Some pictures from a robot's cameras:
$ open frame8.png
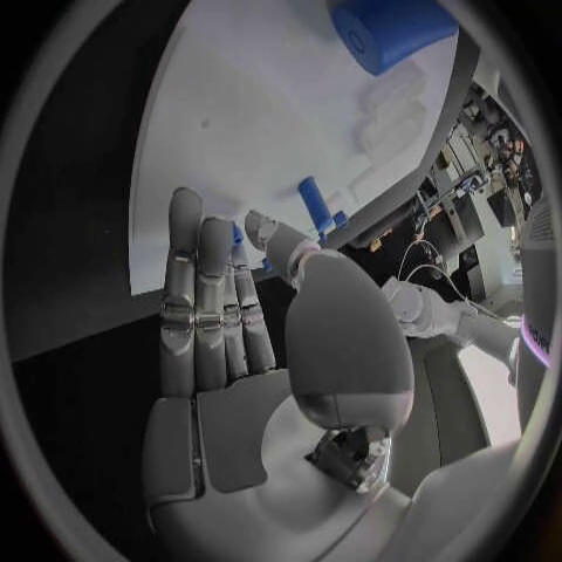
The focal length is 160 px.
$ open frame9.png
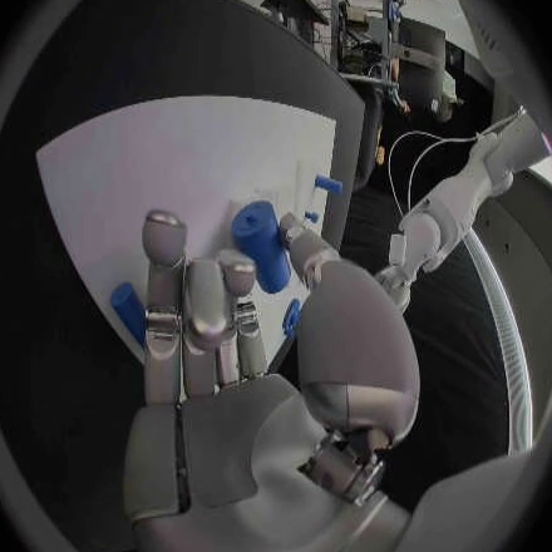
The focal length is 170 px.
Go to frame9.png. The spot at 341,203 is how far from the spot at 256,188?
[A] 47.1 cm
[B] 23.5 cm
A
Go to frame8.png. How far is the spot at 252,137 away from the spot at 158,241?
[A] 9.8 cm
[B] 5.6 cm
A
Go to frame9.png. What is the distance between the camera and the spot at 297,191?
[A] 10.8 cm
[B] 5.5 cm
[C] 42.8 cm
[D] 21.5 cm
D
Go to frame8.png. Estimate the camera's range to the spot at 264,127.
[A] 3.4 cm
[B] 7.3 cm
B
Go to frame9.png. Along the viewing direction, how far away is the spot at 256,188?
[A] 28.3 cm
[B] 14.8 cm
B
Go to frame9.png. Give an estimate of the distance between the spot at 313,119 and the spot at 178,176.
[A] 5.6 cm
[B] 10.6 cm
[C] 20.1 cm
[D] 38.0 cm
C
